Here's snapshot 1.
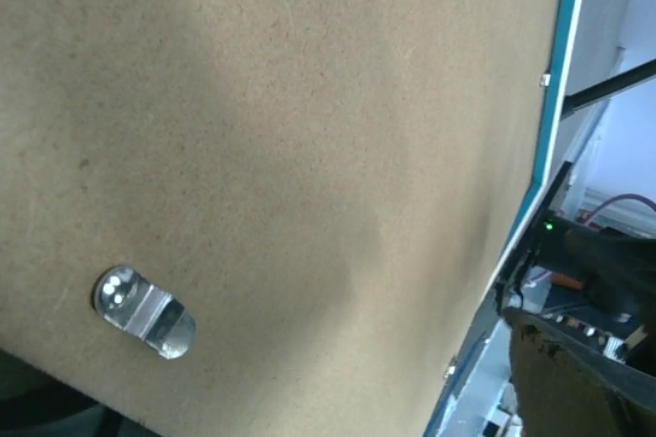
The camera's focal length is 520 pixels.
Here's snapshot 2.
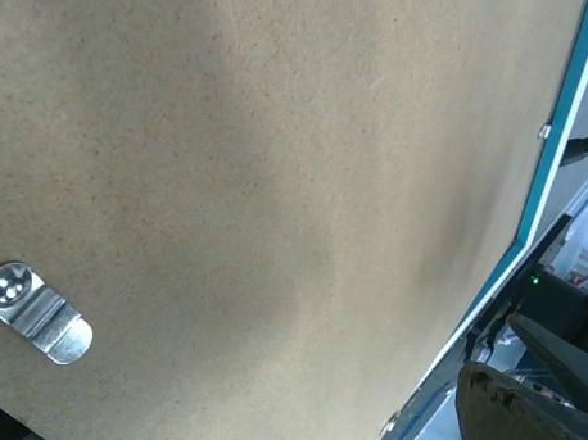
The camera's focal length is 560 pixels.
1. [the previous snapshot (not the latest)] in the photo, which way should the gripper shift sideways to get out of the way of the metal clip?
right
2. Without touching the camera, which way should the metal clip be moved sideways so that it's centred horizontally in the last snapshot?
right
